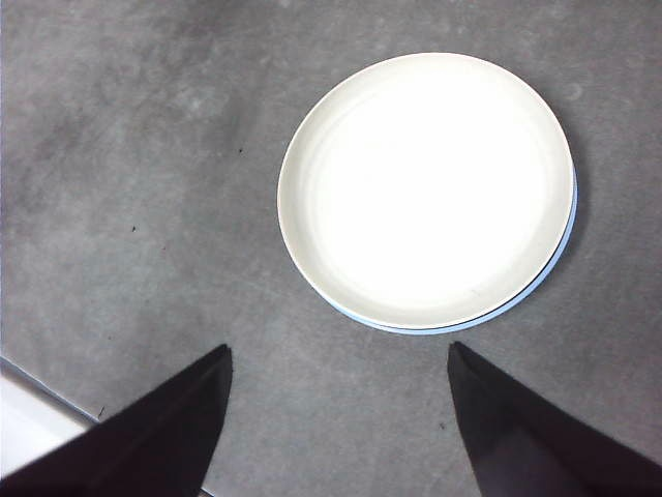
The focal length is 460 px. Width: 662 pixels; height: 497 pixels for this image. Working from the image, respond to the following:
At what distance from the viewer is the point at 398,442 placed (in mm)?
304

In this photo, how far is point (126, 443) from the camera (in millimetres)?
77

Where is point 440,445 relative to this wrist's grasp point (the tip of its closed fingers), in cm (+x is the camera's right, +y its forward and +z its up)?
(6.3, 17.3, -9.6)

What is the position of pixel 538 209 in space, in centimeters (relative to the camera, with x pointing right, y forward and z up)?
(13.6, 32.1, 2.6)

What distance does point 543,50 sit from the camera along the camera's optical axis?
0.371 meters

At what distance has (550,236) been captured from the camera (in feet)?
0.999

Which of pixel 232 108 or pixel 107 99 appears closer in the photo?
pixel 232 108

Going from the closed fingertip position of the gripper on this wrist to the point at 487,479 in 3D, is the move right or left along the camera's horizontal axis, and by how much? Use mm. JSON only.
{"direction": "right", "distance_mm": 30}

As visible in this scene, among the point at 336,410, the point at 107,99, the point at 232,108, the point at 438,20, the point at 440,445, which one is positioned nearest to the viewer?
the point at 440,445

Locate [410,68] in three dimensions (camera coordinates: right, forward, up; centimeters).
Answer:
(5.7, 37.6, 14.3)

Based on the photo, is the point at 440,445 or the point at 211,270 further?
the point at 211,270

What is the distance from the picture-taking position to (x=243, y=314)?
14.48 inches

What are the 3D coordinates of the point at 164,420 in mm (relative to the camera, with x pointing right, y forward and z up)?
(-32, 85, -32)

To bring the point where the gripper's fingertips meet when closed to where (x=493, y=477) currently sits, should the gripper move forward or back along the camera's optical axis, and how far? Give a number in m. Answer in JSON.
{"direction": "back", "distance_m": 0.027}

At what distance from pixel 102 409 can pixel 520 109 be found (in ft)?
1.300

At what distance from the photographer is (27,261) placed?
0.453 m

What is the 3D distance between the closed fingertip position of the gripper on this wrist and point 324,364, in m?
0.220

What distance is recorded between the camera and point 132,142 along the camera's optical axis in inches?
18.28

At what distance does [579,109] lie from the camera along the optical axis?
1.132 ft

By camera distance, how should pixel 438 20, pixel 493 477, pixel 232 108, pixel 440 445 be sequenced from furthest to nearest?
pixel 232 108, pixel 438 20, pixel 440 445, pixel 493 477

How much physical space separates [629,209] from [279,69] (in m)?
0.315

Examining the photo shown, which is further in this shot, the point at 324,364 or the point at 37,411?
the point at 37,411

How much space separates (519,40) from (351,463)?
0.346 meters

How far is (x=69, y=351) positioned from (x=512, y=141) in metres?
0.400

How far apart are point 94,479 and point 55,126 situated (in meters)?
0.544

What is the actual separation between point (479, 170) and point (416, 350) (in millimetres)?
140

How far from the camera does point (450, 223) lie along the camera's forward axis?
1.109 feet
